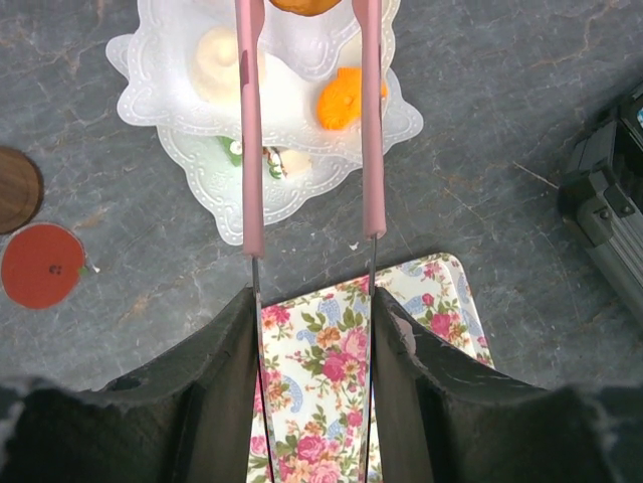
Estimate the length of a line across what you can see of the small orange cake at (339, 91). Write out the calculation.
Real span ~ 4.6 cm
Edges: (339, 68), (339, 129)
Span in the image = 129 - 68 = 61 px
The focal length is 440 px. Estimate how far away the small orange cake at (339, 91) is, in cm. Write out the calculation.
Depth = focal length * real span / span in the image = 440 * 4.6 / 61 = 33.2 cm
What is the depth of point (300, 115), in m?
0.331
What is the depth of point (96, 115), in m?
0.451
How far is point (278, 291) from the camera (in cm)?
46.0
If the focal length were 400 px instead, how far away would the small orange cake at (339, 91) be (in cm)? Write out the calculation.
Depth = focal length * real span / span in the image = 400 * 4.6 / 61 = 30.2 cm
